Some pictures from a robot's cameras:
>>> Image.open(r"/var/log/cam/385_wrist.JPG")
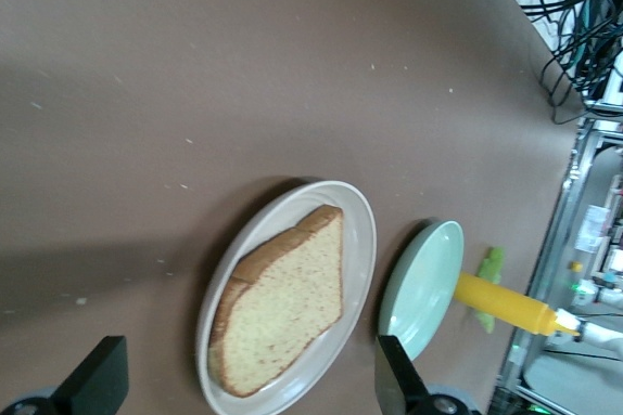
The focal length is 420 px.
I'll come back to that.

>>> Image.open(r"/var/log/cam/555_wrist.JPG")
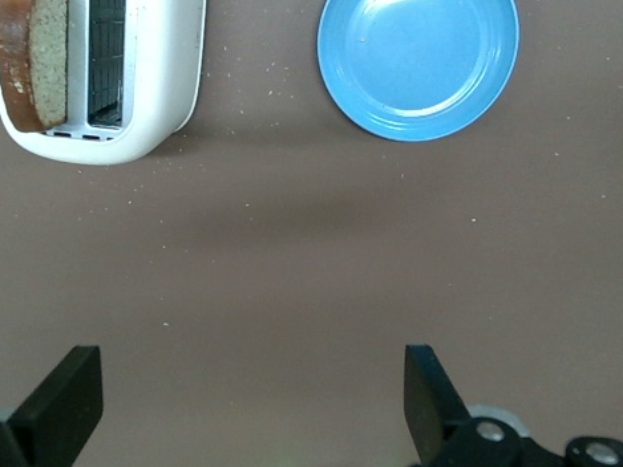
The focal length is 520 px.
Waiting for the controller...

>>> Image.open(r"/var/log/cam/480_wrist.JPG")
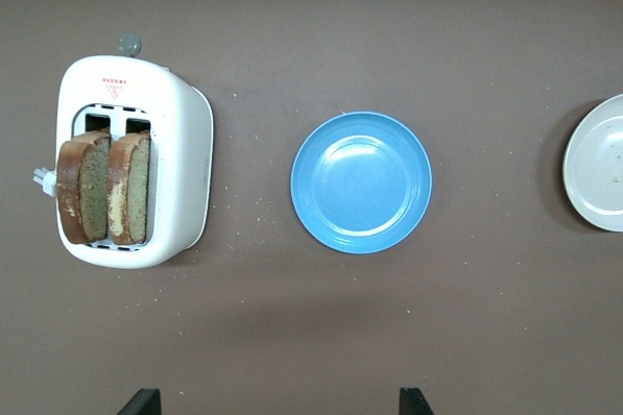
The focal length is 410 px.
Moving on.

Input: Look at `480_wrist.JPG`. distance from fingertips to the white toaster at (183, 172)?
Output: 33.4 cm
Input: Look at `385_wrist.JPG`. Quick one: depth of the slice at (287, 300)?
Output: 32.4 cm
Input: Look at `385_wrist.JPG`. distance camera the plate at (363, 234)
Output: 38.7 cm
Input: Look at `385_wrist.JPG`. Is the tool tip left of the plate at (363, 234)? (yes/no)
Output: yes
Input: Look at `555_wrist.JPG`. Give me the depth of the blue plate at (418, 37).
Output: 52.3 cm
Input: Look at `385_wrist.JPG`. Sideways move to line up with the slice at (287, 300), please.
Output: 1.6 cm right
